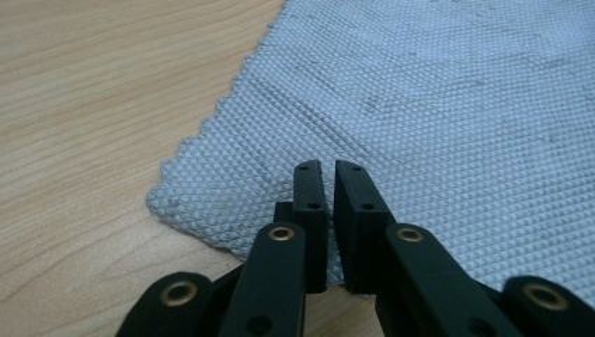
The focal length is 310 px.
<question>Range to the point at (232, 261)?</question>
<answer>roughly 10.0 cm</answer>
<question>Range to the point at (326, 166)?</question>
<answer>roughly 13.0 cm</answer>
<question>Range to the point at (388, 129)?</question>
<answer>roughly 15.1 cm</answer>
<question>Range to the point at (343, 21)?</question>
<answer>roughly 19.4 cm</answer>
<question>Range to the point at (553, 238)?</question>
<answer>roughly 11.3 cm</answer>
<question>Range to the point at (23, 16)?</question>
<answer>roughly 17.7 cm</answer>
